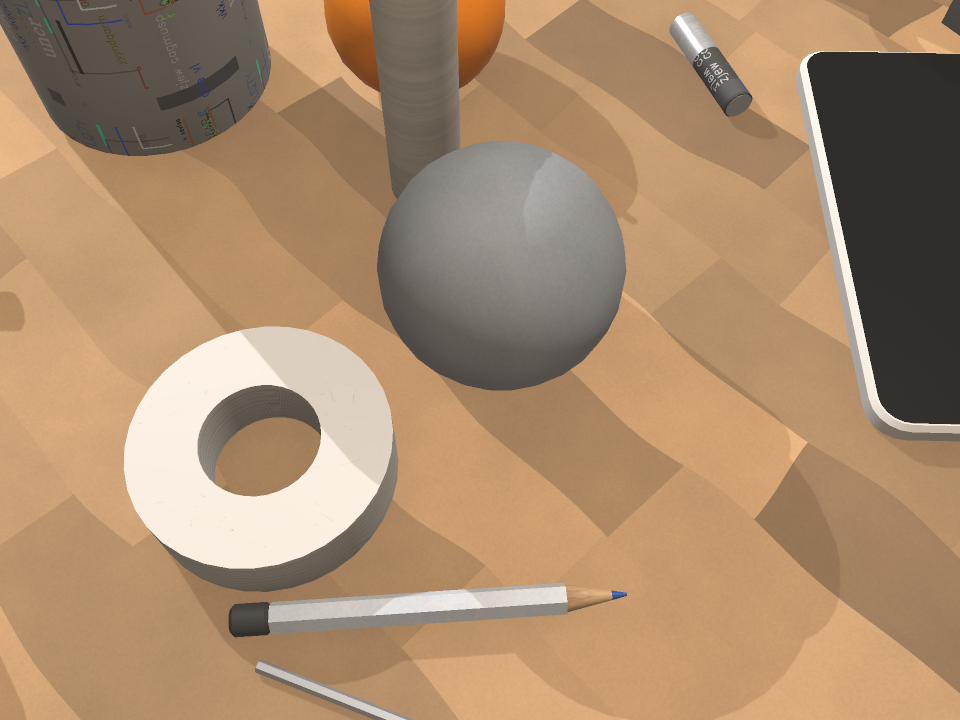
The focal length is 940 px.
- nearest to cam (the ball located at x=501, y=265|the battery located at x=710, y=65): the ball
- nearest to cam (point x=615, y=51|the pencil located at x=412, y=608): the pencil located at x=412, y=608
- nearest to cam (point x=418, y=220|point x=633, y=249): point x=418, y=220
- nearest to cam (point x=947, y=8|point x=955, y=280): point x=955, y=280
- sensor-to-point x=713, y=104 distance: 33 centimeters
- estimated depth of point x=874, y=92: 32 centimeters
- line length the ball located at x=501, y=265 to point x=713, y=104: 15 centimeters
